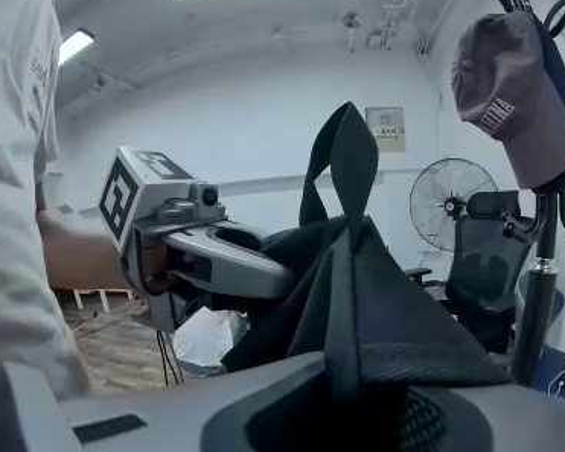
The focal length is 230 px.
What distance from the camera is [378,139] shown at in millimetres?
2236

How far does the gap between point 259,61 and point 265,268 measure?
298.4 cm

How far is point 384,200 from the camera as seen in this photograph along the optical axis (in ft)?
7.611

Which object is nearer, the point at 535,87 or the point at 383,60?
the point at 535,87

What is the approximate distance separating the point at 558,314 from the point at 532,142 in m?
1.003

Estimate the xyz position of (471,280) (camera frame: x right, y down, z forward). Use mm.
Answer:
(1070, 323, 1005)

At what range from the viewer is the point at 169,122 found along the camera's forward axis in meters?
2.769

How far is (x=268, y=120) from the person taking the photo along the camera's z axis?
2479 mm

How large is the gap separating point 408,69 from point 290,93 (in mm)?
1368

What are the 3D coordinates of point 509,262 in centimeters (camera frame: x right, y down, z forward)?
(113.3, 18.4, 78.7)

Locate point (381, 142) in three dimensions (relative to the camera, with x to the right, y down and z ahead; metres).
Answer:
(1.013, -0.923, 2.232)

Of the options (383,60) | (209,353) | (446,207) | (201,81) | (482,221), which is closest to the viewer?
(482,221)

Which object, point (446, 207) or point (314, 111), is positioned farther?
point (314, 111)

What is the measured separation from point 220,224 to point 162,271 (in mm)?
67

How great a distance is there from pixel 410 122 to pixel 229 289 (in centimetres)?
266.8

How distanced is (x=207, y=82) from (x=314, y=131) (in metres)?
1.444

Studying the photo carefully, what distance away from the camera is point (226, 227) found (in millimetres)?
223

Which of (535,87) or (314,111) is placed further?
(314,111)

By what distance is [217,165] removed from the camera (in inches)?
104.82

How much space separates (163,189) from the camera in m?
0.193

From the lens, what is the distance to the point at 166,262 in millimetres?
192

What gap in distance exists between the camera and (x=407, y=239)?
2302 mm

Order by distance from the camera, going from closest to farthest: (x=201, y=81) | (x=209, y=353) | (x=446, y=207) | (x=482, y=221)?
1. (x=482, y=221)
2. (x=209, y=353)
3. (x=446, y=207)
4. (x=201, y=81)
